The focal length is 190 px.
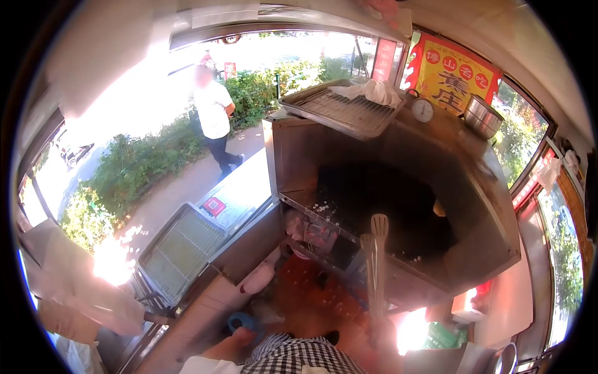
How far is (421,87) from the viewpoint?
1.191 m

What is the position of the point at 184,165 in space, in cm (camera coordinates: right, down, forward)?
(-227.9, -59.7, 301.4)

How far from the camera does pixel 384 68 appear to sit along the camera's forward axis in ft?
4.235

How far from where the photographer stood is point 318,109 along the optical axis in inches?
23.40

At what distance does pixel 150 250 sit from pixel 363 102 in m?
1.193

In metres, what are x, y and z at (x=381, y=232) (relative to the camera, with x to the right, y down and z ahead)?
(0.178, 0.083, 0.430)

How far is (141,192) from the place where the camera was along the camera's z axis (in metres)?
2.463

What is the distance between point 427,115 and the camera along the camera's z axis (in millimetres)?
600

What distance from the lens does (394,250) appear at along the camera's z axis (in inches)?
26.30

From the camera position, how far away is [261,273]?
102.5 centimetres

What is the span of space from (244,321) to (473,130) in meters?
1.785

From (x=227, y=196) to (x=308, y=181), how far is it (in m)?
0.481

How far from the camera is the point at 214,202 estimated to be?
0.932 meters

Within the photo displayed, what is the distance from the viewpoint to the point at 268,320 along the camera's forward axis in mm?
1154

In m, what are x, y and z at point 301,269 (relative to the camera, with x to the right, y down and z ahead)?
(-0.040, 0.508, 1.310)

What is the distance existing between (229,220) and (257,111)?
14.135ft
